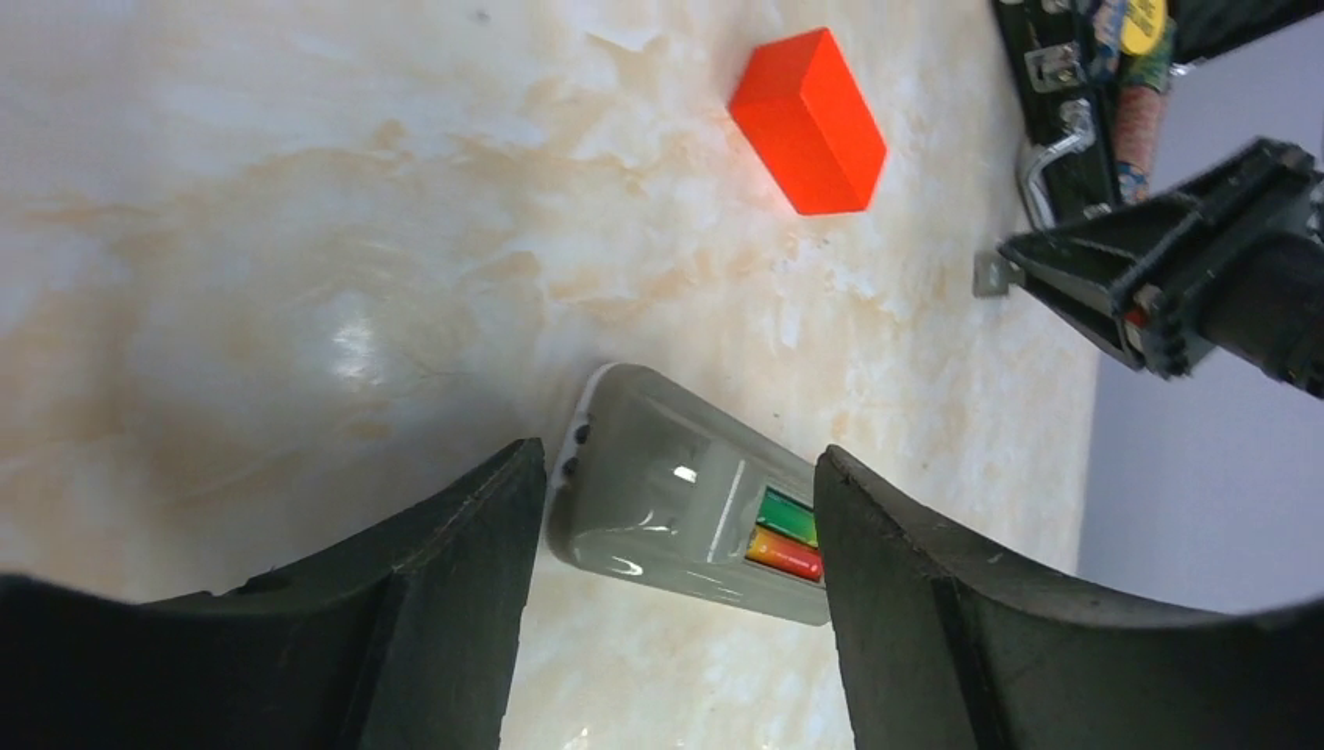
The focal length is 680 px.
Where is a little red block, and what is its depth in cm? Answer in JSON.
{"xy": [801, 116], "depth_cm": 18.6}
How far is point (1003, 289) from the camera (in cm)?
40.2
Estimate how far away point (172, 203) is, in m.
0.10
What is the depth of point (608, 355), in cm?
17.0
